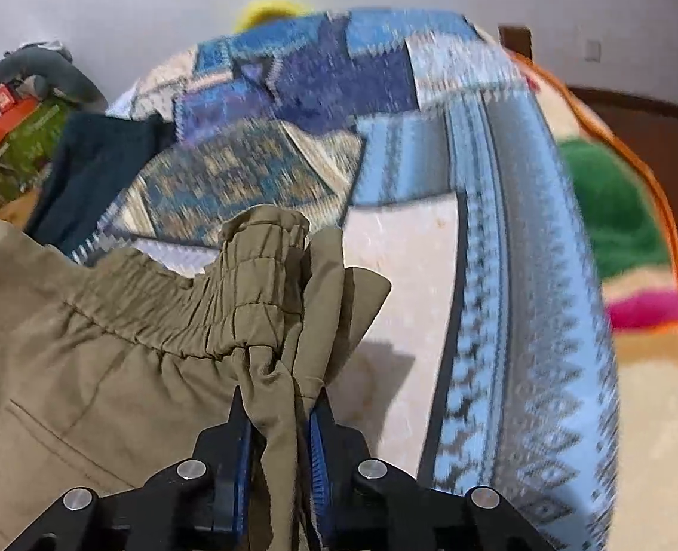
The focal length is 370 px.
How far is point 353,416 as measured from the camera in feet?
0.591

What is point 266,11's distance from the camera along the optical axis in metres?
1.085

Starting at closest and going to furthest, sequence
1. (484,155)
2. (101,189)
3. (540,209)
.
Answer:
1. (540,209)
2. (484,155)
3. (101,189)

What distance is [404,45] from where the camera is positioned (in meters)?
0.409

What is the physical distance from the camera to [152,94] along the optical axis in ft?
1.854

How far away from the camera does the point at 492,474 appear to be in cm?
12.9

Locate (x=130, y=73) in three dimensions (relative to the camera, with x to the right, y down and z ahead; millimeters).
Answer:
(-846, -909, 1242)

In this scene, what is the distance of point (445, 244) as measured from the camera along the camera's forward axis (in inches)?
9.36

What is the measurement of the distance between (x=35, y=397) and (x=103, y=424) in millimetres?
53

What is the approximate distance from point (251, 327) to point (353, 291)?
45 millimetres

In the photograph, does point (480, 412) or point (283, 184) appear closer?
point (480, 412)

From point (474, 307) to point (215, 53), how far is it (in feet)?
2.080

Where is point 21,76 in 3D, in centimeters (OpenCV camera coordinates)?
(-126.3, -91.0, 94.8)

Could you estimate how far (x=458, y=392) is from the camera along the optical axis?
0.163 m

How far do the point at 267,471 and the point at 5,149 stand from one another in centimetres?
168.0

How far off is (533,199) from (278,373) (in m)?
0.205

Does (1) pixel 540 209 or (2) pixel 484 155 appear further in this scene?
(2) pixel 484 155

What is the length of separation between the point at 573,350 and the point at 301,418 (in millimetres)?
127

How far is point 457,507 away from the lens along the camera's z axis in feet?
0.213

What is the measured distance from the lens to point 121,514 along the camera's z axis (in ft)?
0.174

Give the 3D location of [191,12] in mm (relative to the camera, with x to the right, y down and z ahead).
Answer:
(-495, -1023, 1061)

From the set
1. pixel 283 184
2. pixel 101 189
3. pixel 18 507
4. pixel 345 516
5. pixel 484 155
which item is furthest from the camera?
pixel 101 189

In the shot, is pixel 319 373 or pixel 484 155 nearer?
pixel 319 373
